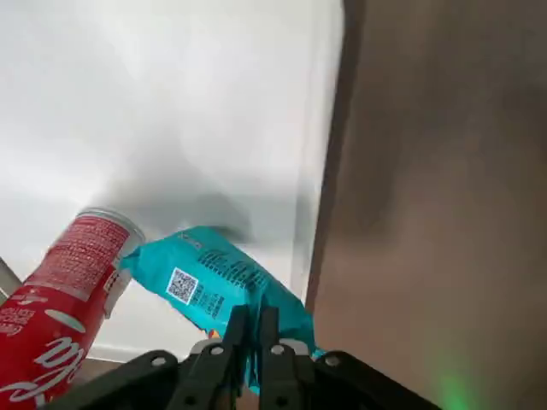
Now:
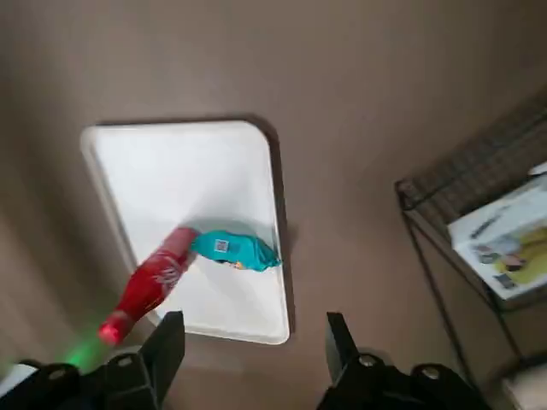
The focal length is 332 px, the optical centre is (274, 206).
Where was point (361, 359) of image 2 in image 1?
on the gripper
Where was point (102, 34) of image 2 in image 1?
out of view
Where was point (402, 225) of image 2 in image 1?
out of view
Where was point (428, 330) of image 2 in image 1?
[518, 370]
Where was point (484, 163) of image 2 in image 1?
out of view
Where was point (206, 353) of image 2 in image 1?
hidden
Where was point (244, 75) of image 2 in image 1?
out of view
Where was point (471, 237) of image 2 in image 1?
out of view
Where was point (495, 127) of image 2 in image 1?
out of view
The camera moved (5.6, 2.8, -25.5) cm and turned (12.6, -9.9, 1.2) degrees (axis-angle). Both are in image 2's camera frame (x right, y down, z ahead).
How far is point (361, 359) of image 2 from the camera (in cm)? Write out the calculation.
Match in image 1: it moves with the camera, so can't triangulate
Estimated depth: about 10.4 cm
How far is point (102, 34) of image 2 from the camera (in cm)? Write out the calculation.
Match in image 1: out of view, so can't triangulate
Estimated depth: about 37.8 cm
